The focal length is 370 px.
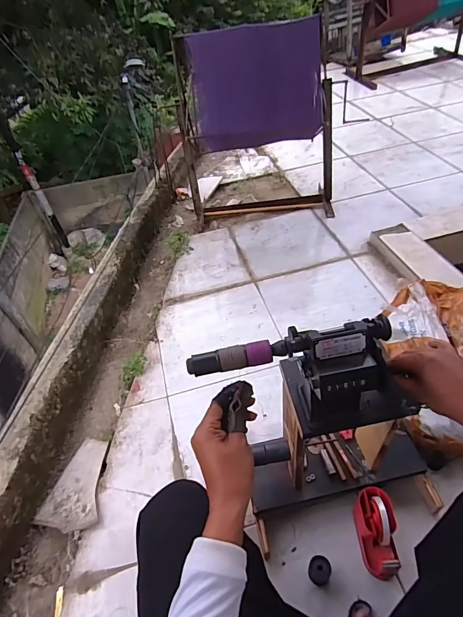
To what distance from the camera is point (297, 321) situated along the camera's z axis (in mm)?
1281

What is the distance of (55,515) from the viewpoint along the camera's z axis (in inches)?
36.08

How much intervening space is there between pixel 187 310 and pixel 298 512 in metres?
0.750

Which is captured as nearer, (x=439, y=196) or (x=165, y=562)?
(x=165, y=562)

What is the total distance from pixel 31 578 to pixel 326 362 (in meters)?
0.870

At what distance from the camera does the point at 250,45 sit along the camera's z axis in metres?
1.312

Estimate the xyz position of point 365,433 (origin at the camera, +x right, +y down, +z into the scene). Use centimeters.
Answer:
(31.7, 29.4, 87.5)

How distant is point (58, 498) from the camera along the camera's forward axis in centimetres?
95.4

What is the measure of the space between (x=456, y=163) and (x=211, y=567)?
222.5cm

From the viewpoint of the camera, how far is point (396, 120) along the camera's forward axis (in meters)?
2.431

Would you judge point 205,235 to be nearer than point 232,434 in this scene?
No

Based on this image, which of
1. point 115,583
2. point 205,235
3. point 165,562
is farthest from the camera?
point 205,235

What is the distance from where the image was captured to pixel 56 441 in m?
1.043

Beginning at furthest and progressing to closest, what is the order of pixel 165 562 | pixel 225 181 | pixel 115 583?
1. pixel 225 181
2. pixel 115 583
3. pixel 165 562

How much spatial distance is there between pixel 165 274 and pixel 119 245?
218 mm

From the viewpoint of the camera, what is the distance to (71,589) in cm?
80.8

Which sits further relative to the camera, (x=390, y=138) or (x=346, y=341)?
(x=390, y=138)

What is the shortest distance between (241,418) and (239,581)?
0.180 metres

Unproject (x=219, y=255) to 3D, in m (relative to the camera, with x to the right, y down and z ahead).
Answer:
(-0.052, -0.223, 1.575)

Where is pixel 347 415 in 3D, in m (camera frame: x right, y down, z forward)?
(0.187, 0.174, 0.600)

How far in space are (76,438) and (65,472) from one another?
105 millimetres

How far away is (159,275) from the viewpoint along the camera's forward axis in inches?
62.48

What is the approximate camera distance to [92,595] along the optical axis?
0.793 m
